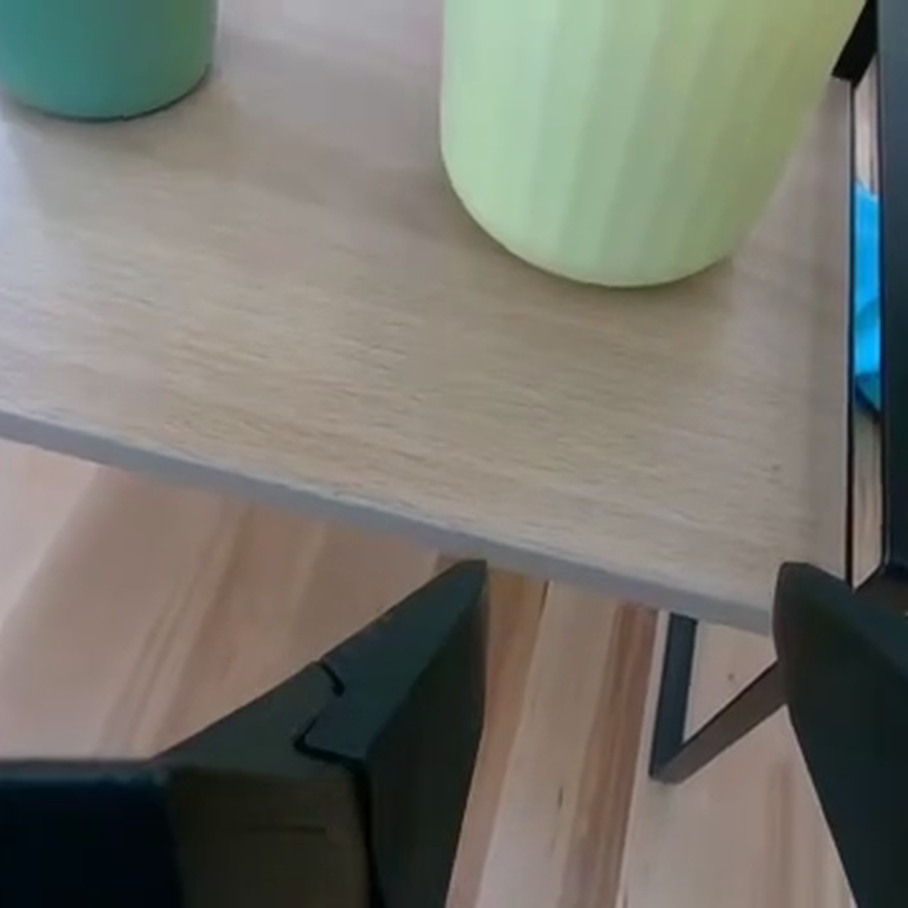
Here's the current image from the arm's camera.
Would the gripper still be short of the green cup after advancing 200 mm in the direction it points? Yes or no?
Answer: no
Across and up/down, how far is the green cup from where the TCP is pointing?
Answer: 123 mm left and 79 mm up
